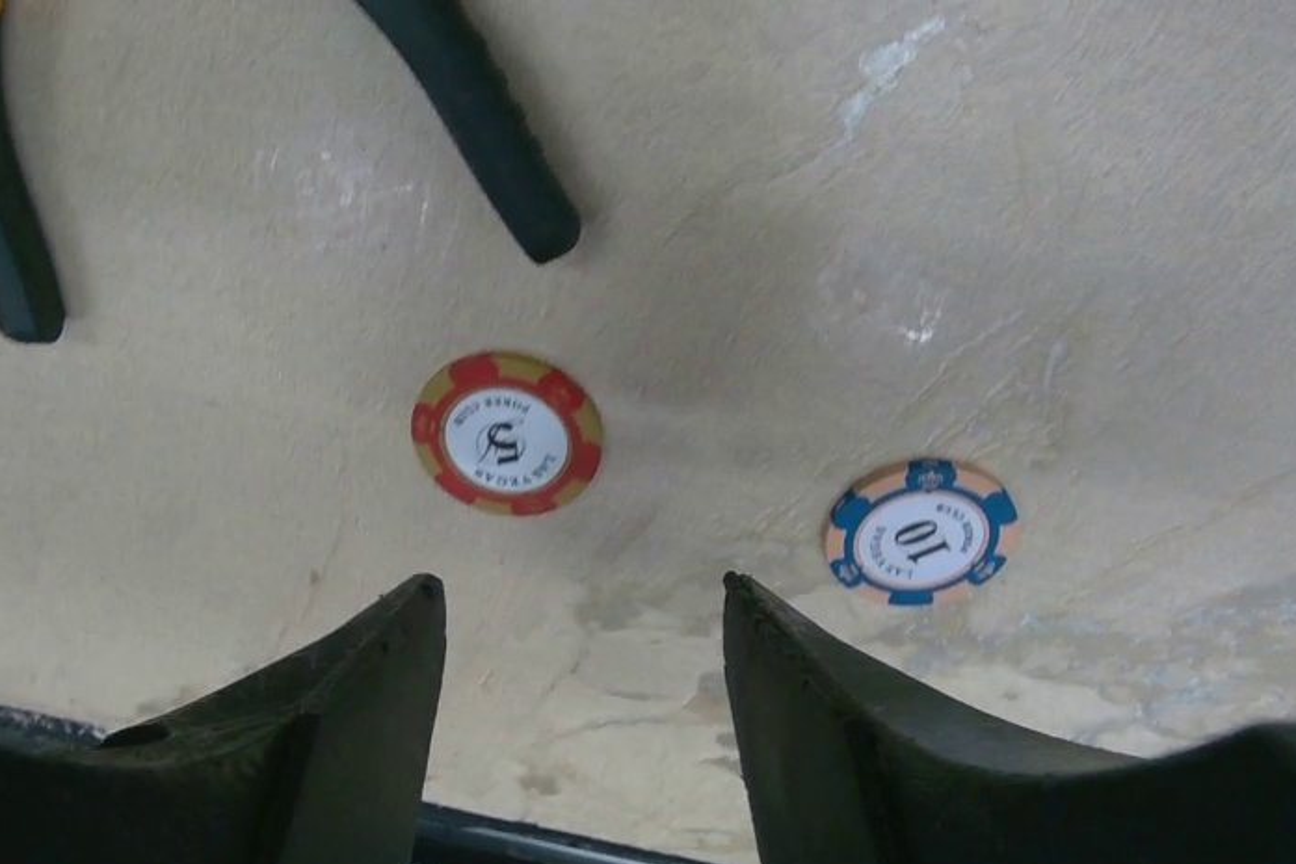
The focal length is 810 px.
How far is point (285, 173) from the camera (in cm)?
14.2
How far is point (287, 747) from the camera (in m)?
0.07
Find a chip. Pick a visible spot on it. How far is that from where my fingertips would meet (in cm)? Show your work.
Where the fingertips would meet: at (581, 600), depth ≈ 14.8 cm
Chip: at (923, 521), depth ≈ 17.1 cm
Forward = object depth - fingertip depth = 17.1 - 14.8 = 2.3 cm
Right of the fingertips ≈ 7.2 cm
Down from the fingertips ≈ -1.3 cm
Distance = √(forward² + right² + down²) = √(2.3² + 7.2² + (-1.3)²) = 7.7 cm
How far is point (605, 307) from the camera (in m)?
0.15
